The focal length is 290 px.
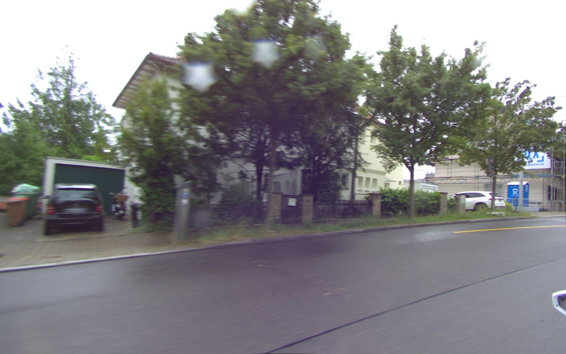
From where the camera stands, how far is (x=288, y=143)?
35.0 ft

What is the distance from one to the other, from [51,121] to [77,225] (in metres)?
21.4

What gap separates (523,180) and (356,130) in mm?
24142

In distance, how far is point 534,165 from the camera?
2488 centimetres

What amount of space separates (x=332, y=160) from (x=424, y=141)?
4.01 metres

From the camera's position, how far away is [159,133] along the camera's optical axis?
30.4 ft

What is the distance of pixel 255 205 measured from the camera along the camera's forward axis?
1233 cm

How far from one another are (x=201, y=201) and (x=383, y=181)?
1490 centimetres

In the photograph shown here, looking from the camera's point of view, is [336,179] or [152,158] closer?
[152,158]

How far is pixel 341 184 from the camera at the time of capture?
16.6 metres

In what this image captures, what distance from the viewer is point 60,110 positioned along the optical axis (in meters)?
25.6

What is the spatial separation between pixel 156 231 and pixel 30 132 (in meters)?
14.7

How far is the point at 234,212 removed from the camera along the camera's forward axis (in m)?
12.2

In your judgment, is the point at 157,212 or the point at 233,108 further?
the point at 157,212

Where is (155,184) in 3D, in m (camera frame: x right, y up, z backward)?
(-4.55, -0.17, -10.20)

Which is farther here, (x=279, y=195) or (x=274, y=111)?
(x=279, y=195)

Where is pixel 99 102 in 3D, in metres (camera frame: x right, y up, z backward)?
(-18.94, 7.53, -29.56)

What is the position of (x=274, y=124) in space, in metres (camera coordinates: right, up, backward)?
(-0.31, 1.52, -8.46)

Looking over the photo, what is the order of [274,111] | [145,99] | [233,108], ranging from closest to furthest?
[233,108] → [274,111] → [145,99]

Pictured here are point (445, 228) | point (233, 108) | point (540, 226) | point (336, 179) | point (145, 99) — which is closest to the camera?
point (233, 108)

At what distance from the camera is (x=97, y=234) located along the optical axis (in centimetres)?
944

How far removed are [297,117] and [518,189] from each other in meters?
21.7

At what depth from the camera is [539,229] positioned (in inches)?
385
